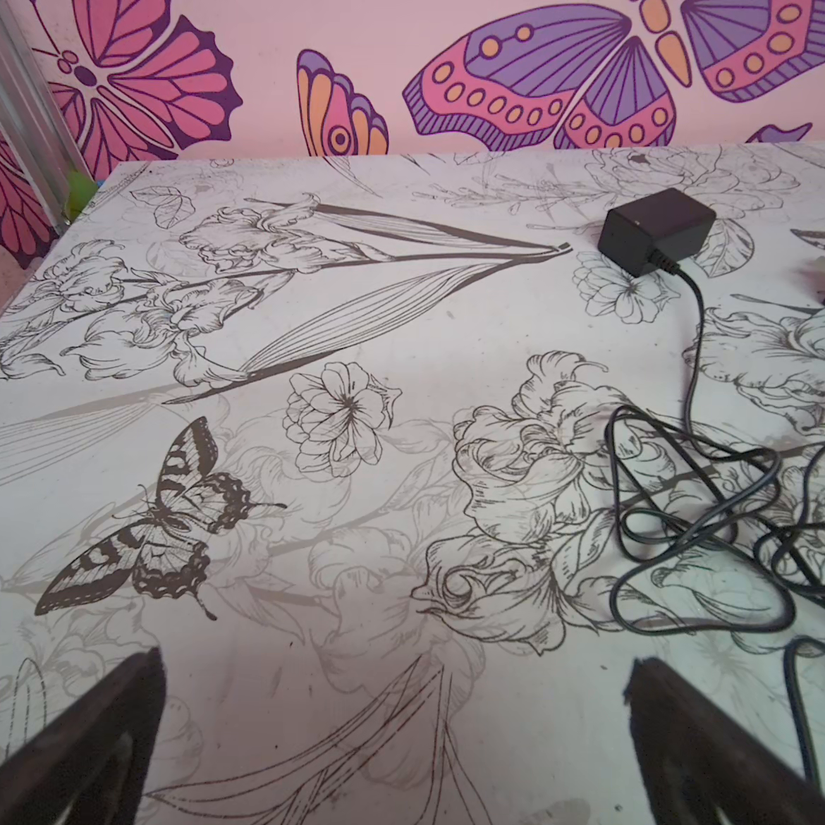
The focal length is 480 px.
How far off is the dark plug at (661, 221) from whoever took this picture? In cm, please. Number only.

26.3

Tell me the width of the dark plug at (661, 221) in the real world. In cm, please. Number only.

3.8

